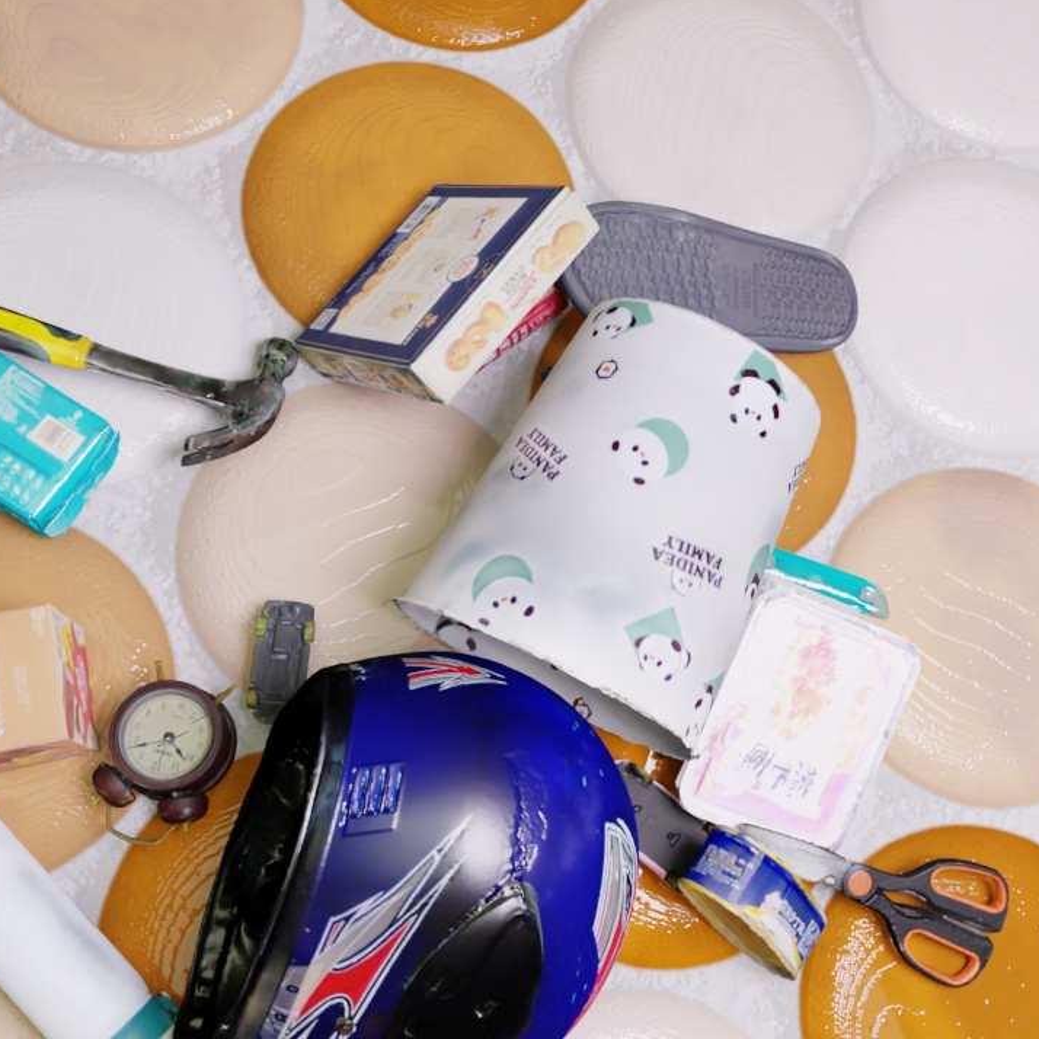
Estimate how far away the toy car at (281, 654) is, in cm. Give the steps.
Endpoints: (286, 600), (267, 723)
Real size: about 9.0 cm
Apparent size = sqrt((286 - 267)^2 + (723 - 600)^2) = 124 px
Focal length: about 1340 px
Depth = focal length * real size / apparent size = 1340 * 9.0 / 124 = 97.3 cm
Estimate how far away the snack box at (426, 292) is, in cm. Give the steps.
Endpoints: (549, 186), (366, 387)
Real size: about 20.1 cm
Apparent size = sqrt((549 - 366)^2 + (387 - 186)^2) = 272 px
Depth = focal length * real size / apparent size = 1340 * 20.1 / 272 = 99.0 cm
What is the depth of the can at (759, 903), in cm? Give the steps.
Endpoints: (695, 857), (813, 947)
Real size: about 10.2 cm
Apparent size = sqrt((813 - 695)^2 + (947 - 857)^2) = 148 px
Depth = focal length * real size / apparent size = 1340 * 10.2 / 148 = 92.4 cm
